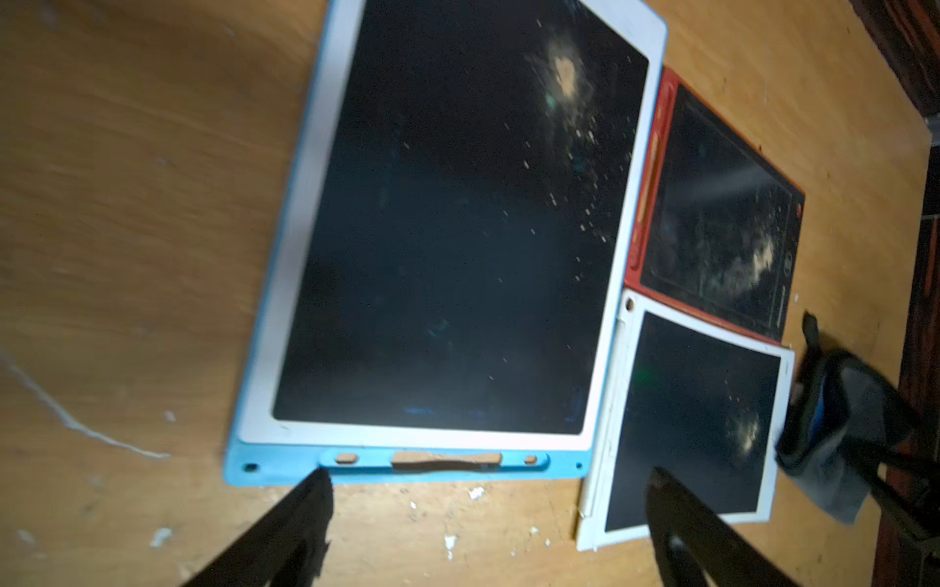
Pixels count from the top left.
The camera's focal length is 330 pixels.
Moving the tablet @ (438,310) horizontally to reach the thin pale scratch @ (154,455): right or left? Left
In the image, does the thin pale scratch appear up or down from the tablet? Down
